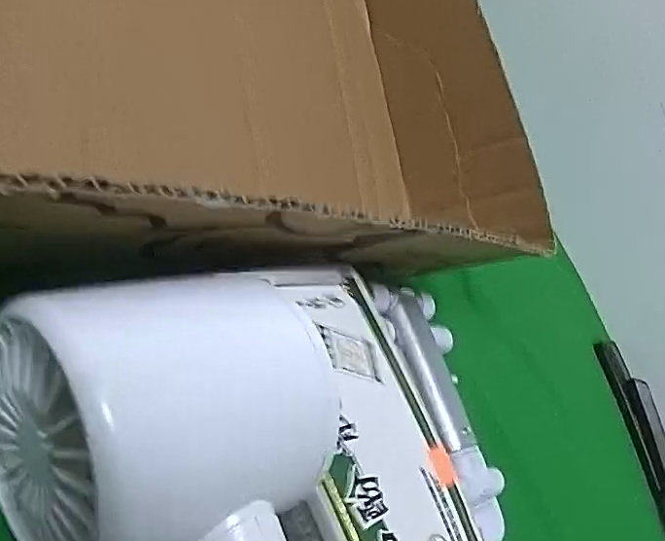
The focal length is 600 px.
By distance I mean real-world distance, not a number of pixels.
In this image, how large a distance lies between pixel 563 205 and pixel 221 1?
577 mm

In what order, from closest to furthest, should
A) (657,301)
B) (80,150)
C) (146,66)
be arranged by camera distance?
1. (80,150)
2. (146,66)
3. (657,301)

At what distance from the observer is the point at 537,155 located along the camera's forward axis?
28.69 inches

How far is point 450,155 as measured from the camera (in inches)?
11.97

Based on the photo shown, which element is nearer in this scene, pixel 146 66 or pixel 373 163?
pixel 146 66

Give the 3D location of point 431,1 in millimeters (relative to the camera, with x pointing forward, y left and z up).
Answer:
(311, -57, 151)

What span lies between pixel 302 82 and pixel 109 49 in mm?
98

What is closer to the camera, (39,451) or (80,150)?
(39,451)

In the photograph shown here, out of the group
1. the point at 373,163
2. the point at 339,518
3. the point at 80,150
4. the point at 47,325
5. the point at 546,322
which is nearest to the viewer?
the point at 47,325

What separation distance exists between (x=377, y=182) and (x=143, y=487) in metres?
0.221

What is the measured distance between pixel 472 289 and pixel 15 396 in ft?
0.968

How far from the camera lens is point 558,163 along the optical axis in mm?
713

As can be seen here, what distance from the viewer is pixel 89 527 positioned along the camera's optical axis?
0.088 metres

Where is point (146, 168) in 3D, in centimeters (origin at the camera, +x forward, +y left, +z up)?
(18.2, 5.6, 3.3)

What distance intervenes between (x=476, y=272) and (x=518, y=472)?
130 millimetres

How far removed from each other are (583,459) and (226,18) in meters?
0.358

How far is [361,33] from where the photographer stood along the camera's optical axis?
314mm

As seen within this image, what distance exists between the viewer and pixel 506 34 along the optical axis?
0.747 meters

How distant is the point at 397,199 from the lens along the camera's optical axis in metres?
0.304

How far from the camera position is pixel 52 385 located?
0.092 m

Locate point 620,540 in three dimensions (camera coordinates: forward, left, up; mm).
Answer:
(392, -227, -187)

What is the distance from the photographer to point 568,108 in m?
0.701

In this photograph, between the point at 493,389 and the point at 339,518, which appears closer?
the point at 339,518
